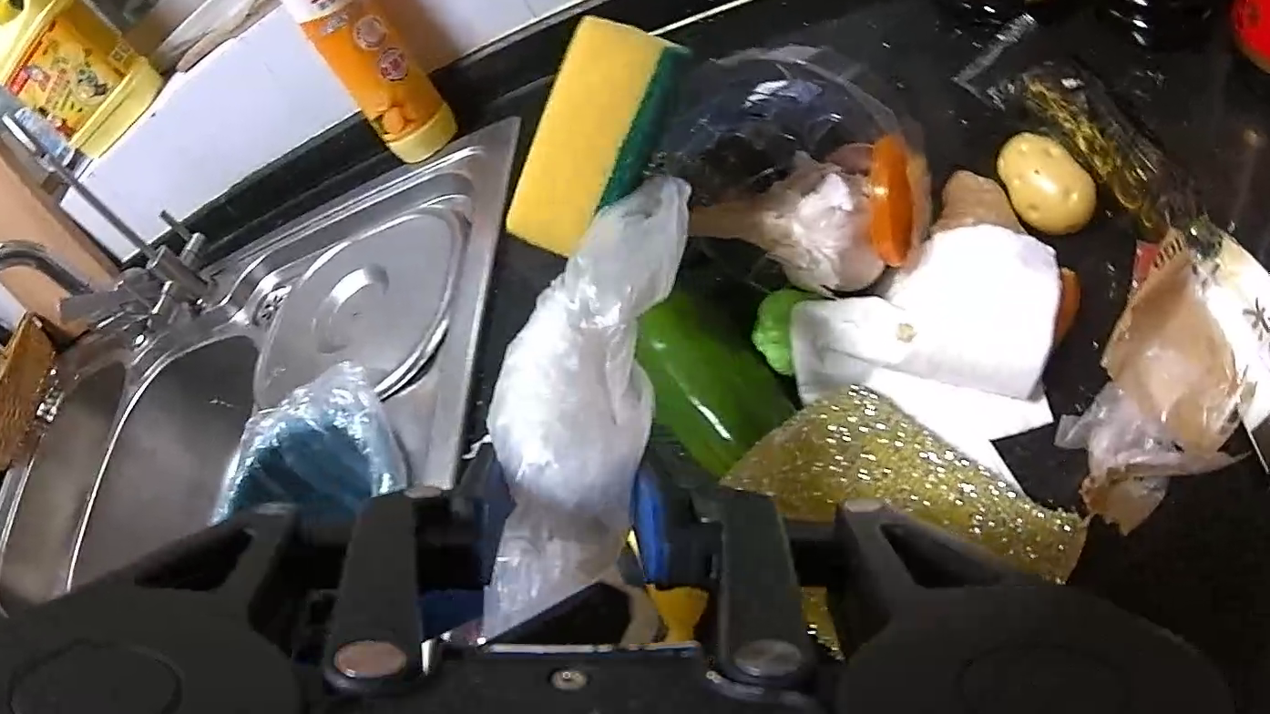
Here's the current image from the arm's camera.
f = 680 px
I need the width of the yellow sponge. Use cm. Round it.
3 centimetres
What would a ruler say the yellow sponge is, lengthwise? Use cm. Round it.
7 centimetres
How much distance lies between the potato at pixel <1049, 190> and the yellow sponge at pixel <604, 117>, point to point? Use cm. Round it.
18 centimetres
